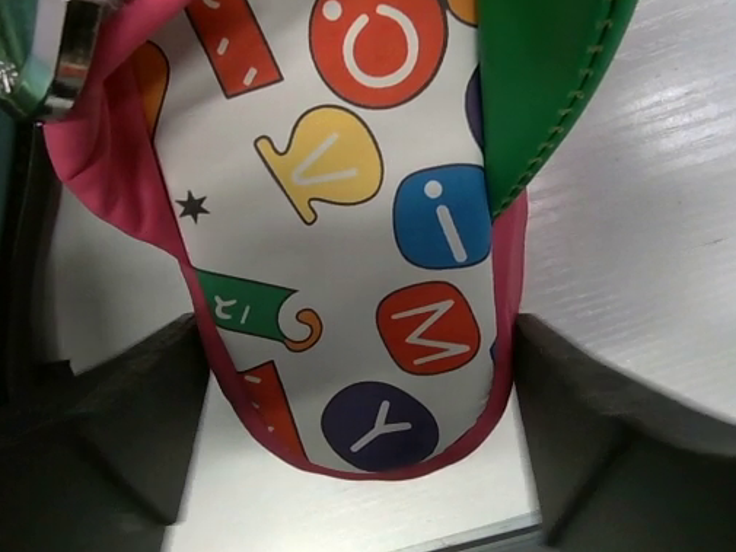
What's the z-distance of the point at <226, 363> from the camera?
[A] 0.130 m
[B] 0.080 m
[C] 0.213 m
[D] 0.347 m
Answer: [A] 0.130 m
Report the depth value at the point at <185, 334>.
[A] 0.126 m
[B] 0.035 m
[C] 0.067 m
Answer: [A] 0.126 m
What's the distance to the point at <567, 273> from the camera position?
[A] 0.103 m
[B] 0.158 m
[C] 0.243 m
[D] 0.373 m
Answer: [B] 0.158 m
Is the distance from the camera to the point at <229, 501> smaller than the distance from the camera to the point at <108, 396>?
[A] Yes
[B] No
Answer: [B] No
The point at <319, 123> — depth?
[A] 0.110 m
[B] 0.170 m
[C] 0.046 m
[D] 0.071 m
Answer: [A] 0.110 m
